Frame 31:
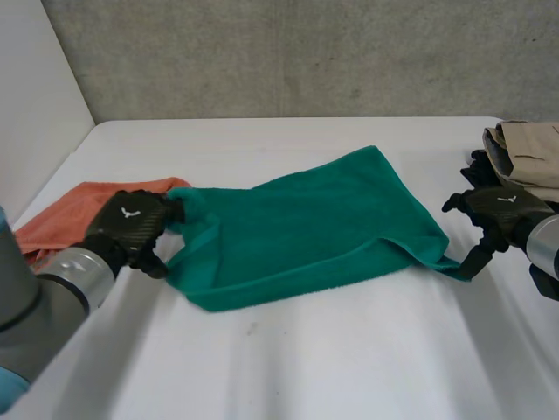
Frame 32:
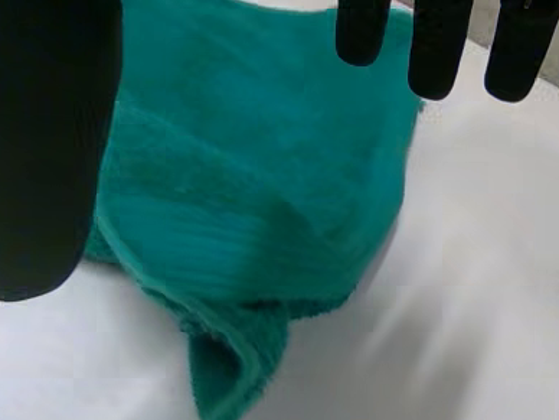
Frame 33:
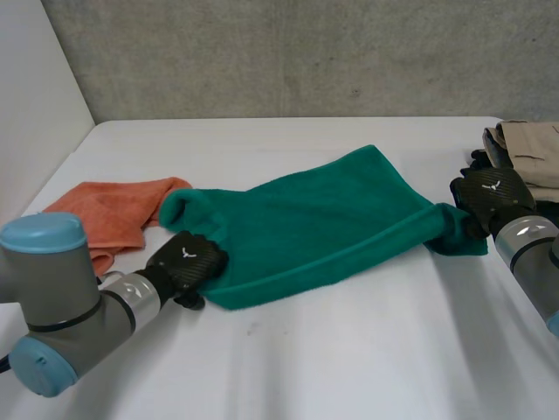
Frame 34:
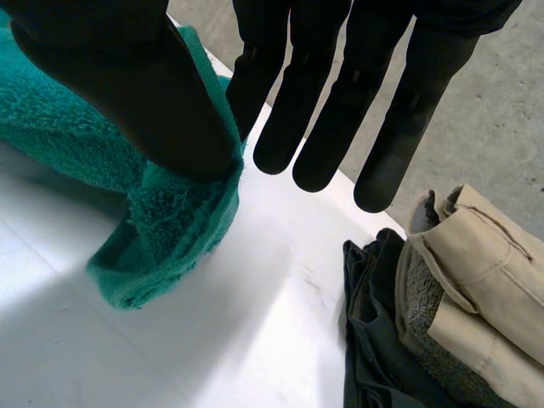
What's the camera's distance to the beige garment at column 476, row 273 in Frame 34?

About 187mm.

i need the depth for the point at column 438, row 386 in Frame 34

About 235mm.

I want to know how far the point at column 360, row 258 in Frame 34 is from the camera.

About 352mm.

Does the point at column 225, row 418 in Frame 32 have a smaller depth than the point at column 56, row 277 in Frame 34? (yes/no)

No.

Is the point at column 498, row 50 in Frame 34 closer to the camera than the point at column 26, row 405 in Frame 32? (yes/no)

No.

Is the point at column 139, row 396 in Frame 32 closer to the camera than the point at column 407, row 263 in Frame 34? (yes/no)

Yes.

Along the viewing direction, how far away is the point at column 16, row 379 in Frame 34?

About 125mm.

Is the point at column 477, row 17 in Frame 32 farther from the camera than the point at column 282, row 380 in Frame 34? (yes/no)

Yes.

